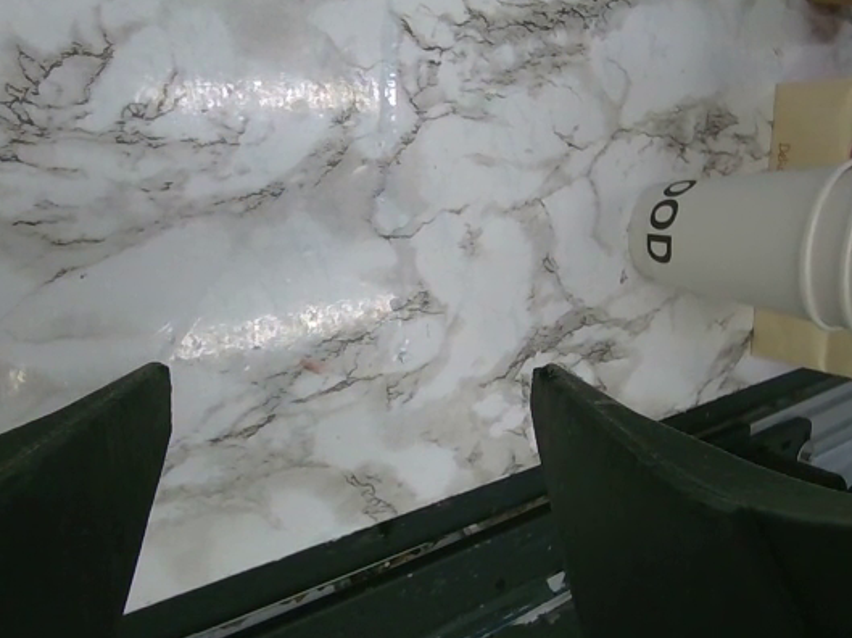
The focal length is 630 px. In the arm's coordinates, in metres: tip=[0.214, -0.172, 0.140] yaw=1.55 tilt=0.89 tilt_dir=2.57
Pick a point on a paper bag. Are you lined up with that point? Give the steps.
Paper bag: at (830, 123)
Where the gripper would land if lowered straight down: (191, 306)
Gap right in the picture: about 0.426 m
Gap up in the picture: about 0.095 m
Picture right, in the arm's axes = (cos(yaw), sin(yaw)) = (cos(1.55), sin(1.55)) = (0.021, 1.000)
Picture up, in the arm's axes = (-sin(yaw), cos(yaw)) = (-1.000, 0.021)
Move = gap right * picture right + gap up * picture up = 0.426 * (0.021, 1.000) + 0.095 * (-1.000, 0.021) = (-0.086, 0.428) m
Goal = tip + move = (0.214, -0.172) + (-0.086, 0.428) = (0.128, 0.256) m
Distance to move = sqrt((-0.086)^2 + 0.428^2) = 0.437 m
Lined up (within 0.02 m)? 0.437 >= 0.02, so no
